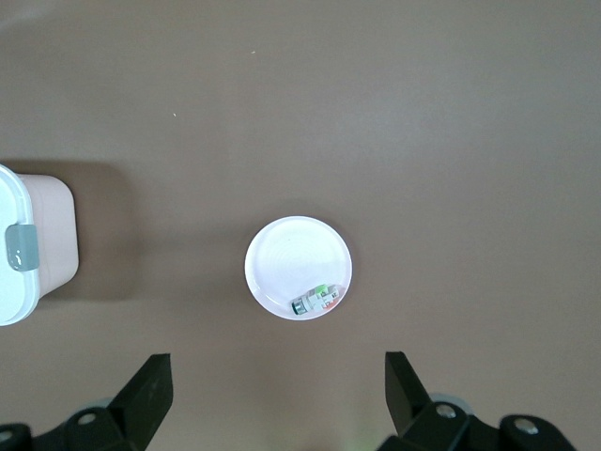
What's the camera's distance to the surface at 27,341? Answer in a sentence.
Looking through the camera, the surface at 27,341 is about 27.3in away.
Length of the straight line joining the surface at 27,341 and the surface at 470,426? Answer in a sentence.
The straight-line distance between the surface at 27,341 and the surface at 470,426 is 33.3in.
The surface at 259,388 or the surface at 470,426, which one's closer? Answer in a sentence.
In the depth comparison of the surface at 470,426 and the surface at 259,388, the closer one is the surface at 470,426.
From where this photo was taken, how far away is the surface at 144,34? Answer in a sentence.
The camera sees the surface at 144,34 at a depth of 23.4in.
